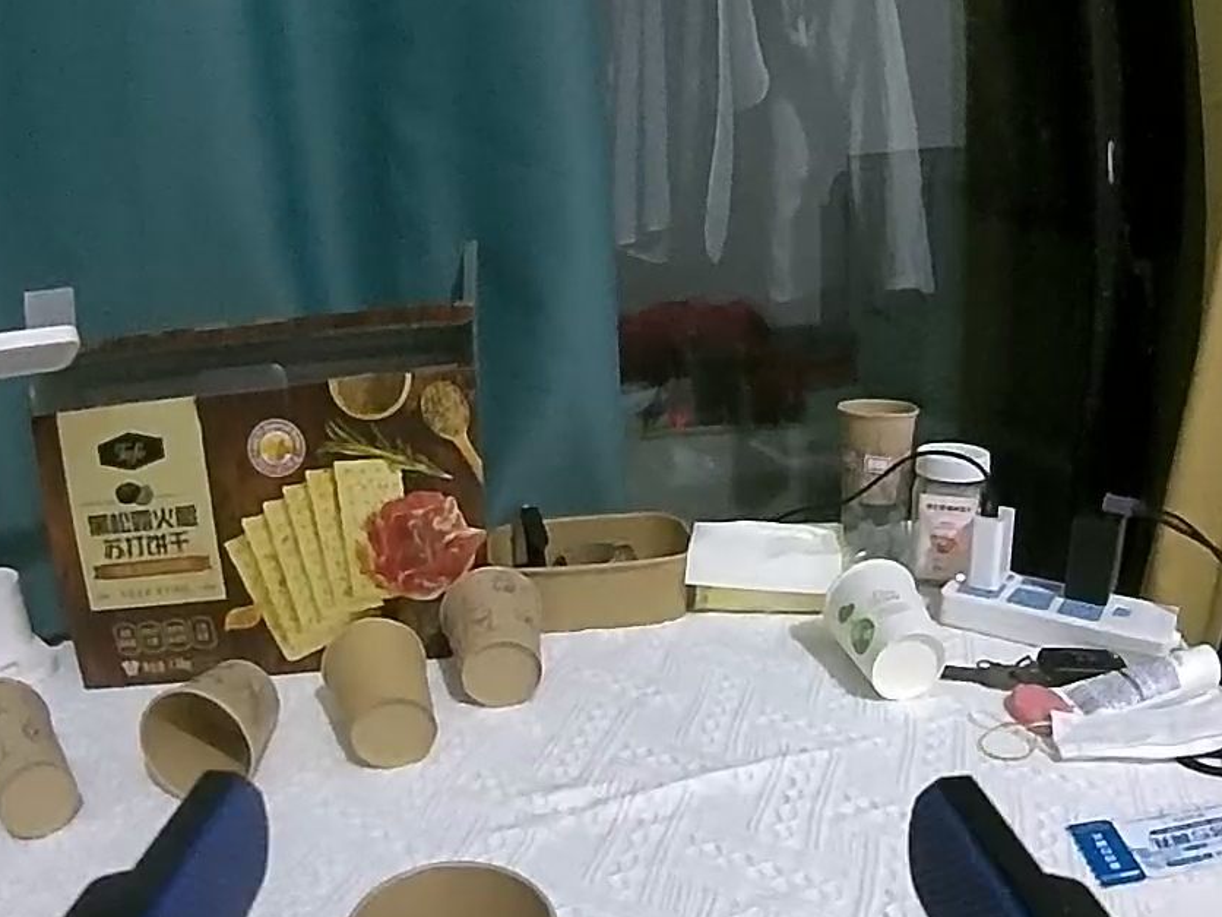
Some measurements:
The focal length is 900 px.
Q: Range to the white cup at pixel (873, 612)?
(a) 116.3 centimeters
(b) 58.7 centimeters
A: (b)
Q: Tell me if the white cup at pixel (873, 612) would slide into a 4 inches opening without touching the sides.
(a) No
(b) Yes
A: (b)
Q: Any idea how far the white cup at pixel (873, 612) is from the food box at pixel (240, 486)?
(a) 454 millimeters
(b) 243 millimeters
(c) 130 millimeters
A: (a)
